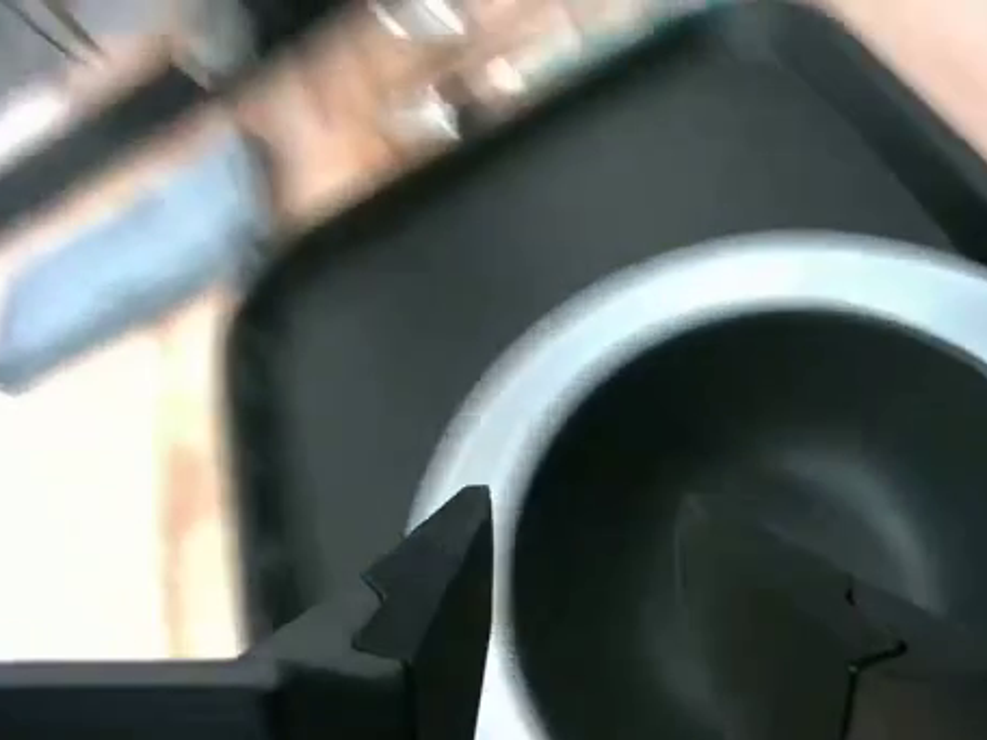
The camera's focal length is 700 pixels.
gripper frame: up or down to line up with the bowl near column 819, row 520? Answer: down
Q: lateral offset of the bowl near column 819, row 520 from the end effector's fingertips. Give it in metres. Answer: right 0.101 m
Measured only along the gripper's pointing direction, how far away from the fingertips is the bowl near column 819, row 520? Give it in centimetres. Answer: 13.4 cm
